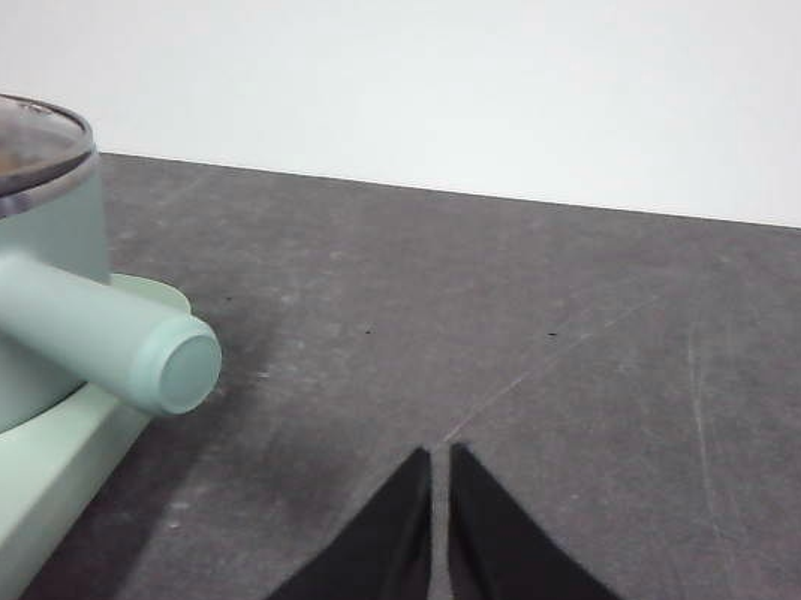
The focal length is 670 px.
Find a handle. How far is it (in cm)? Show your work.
Location: (96, 335)
Endpoints: (78, 377), (111, 284)
Span in pixels = √((111 − 78)² + (377 − 284)²) = 99 px
Actual span ≈ 3.0 cm
Depth = focal length × actual span / span in pixels = 670 × 3.0 / 99 = 20.3 cm
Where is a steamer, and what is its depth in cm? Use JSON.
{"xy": [12, 279], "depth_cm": 22.2}
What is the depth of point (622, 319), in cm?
50.3
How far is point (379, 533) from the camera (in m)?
0.089
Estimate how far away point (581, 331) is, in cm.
48.0
